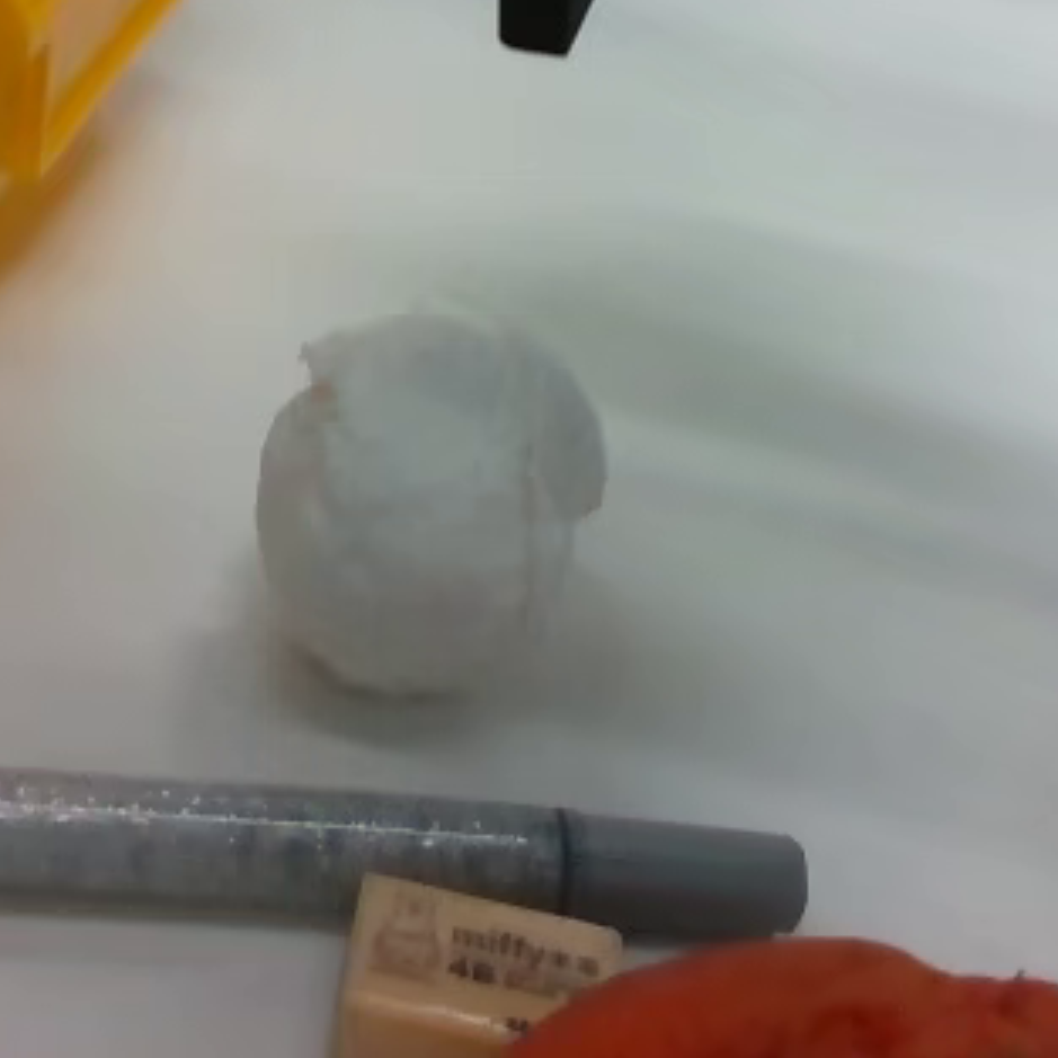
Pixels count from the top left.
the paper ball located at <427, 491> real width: 1.8 in
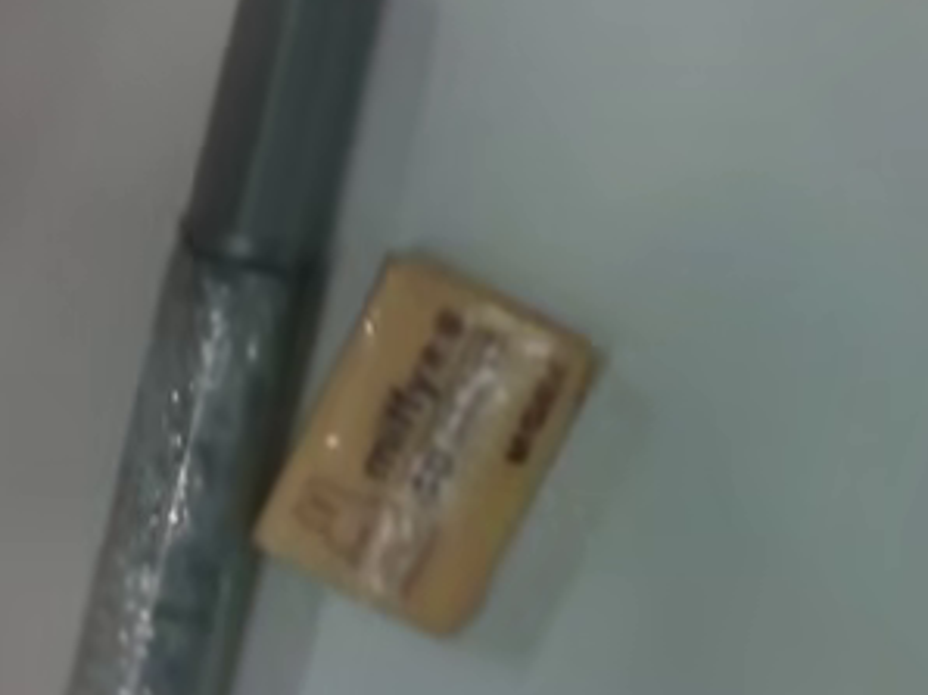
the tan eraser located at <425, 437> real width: 0.9 in
